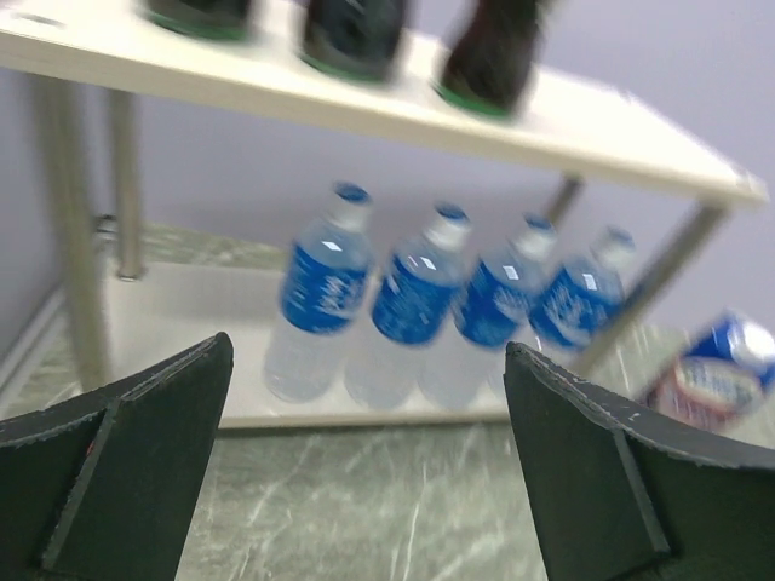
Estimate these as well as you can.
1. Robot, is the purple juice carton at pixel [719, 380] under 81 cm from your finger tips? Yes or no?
yes
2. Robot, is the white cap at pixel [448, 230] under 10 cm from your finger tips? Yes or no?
no
